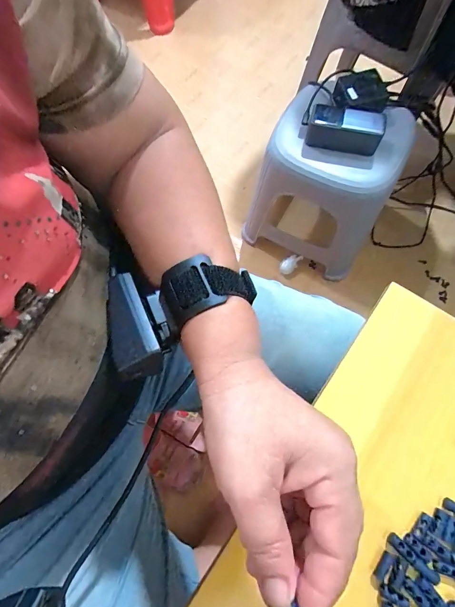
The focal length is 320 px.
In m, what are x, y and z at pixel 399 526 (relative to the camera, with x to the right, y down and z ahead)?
(0.125, 0.162, 0.229)

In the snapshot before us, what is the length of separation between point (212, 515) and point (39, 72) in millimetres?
743

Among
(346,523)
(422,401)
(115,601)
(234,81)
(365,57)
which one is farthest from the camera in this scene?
(234,81)

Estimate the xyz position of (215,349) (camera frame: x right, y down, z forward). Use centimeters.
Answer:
(-0.7, 2.6, 17.8)

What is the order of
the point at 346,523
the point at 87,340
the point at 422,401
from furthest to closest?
the point at 422,401, the point at 87,340, the point at 346,523

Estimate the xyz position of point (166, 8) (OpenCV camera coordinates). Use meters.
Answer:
(-0.206, -0.995, 1.066)

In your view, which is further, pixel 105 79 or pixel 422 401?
pixel 422 401

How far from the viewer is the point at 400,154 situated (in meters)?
0.57

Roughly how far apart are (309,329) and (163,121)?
23.3 centimetres

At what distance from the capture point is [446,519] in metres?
0.23

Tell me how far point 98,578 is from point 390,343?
1.125 feet

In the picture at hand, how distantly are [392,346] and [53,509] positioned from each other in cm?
33.5

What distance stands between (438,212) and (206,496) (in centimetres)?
93.1

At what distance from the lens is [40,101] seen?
0.16 meters

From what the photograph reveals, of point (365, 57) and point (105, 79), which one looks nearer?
point (105, 79)

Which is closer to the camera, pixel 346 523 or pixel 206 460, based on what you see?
pixel 346 523

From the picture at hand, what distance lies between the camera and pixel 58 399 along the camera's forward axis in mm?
189

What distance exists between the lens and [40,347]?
0.18 meters

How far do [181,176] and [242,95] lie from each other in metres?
1.11

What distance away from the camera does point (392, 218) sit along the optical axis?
2.877 feet

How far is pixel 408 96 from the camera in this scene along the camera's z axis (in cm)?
66.4

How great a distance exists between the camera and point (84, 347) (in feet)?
0.66

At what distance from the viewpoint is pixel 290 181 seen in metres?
0.65
